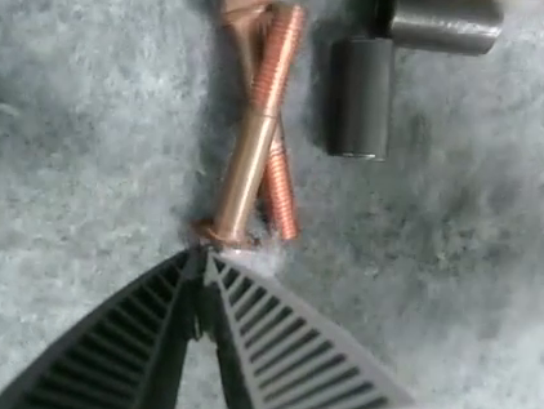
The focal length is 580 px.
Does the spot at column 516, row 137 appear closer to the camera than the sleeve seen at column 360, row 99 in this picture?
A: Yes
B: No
B: No

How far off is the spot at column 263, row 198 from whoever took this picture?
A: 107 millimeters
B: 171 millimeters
B: 171 millimeters

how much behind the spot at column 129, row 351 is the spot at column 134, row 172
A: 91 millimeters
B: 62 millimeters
B: 62 millimeters

